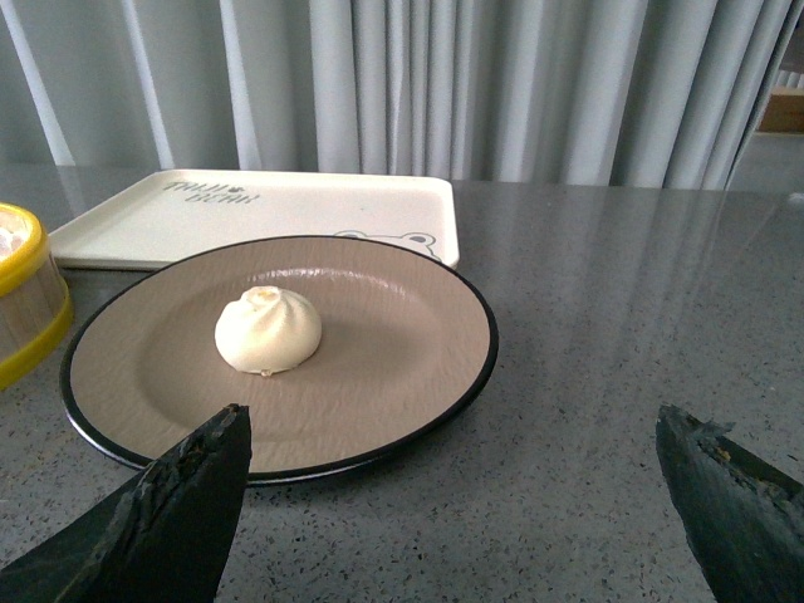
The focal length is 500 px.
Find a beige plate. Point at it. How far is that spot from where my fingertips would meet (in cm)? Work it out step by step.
Where the fingertips would meet: pixel (441, 420), depth ≈ 10.0 cm
Beige plate: pixel (406, 354), depth ≈ 29.0 cm
Forward = object depth − fingertip depth = 29.0 − 10.0 = 19.0 cm
Right of the fingertips ≈ -0.6 cm
Down from the fingertips ≈ 0.5 cm
Total distance = √(forward² + right² + down²) = √(19.0² + (-0.6)² + 0.5²) = 19.0 cm
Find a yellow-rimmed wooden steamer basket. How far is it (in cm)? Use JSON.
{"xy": [34, 295], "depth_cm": 31.5}
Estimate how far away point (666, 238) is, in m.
0.53
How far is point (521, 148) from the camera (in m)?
0.68
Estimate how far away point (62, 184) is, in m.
0.66
